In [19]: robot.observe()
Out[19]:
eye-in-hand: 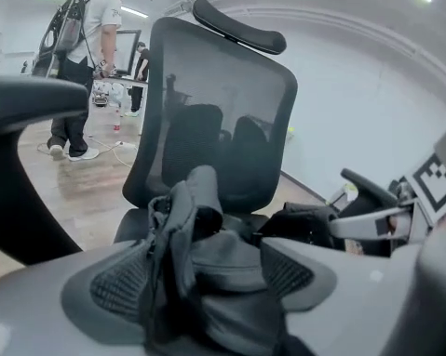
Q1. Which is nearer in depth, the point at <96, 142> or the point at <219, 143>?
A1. the point at <219, 143>

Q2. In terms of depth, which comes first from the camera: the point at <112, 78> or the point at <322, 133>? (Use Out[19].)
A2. the point at <112, 78>

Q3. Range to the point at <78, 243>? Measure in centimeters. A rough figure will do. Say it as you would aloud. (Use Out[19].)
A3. forty-five centimetres

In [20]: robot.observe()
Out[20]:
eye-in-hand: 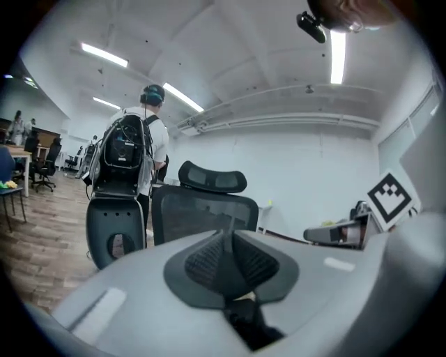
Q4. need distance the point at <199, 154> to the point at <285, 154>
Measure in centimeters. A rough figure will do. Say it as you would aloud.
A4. three hundred twenty-four centimetres

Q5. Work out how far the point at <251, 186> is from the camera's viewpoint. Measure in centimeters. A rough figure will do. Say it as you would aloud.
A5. two hundred seventy-eight centimetres

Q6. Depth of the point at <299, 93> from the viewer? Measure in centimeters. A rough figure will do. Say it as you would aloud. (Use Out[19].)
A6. two hundred nine centimetres

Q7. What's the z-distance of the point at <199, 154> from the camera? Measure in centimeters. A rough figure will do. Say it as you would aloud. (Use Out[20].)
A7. four hundred thirty-one centimetres

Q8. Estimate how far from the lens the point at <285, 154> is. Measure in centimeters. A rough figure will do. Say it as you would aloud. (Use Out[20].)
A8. two hundred forty-one centimetres

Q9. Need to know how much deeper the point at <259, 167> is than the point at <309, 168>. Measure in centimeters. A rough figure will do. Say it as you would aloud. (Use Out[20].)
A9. seventy-one centimetres

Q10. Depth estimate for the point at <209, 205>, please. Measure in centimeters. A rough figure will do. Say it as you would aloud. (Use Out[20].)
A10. forty-nine centimetres

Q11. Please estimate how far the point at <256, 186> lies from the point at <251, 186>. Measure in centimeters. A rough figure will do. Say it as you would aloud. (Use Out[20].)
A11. fourteen centimetres

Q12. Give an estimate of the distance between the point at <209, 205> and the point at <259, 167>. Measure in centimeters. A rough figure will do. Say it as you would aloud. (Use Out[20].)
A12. two hundred fifty centimetres

